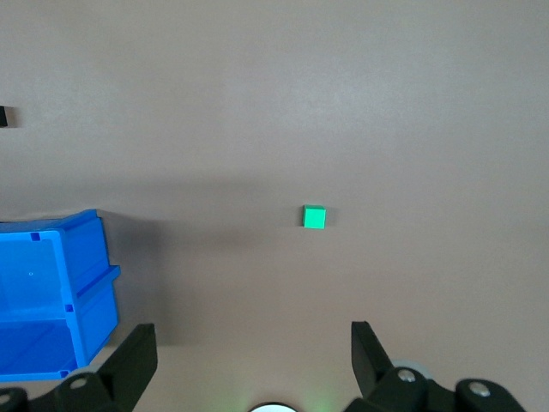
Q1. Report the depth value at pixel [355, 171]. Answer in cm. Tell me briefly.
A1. Pixel [355, 171] lies at roughly 59.4 centimetres from the camera.

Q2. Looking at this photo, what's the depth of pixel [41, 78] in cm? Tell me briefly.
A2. Looking through the camera, pixel [41, 78] is about 57.2 centimetres away.

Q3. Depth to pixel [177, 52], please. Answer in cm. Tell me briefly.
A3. The camera is separated from pixel [177, 52] by 55.7 centimetres.

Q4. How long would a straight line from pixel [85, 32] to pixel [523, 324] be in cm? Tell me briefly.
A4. A straight line from pixel [85, 32] to pixel [523, 324] would be 97.4 centimetres long.

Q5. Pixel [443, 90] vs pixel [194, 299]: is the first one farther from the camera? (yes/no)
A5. No

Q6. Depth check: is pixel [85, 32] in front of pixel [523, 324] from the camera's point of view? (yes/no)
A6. Yes

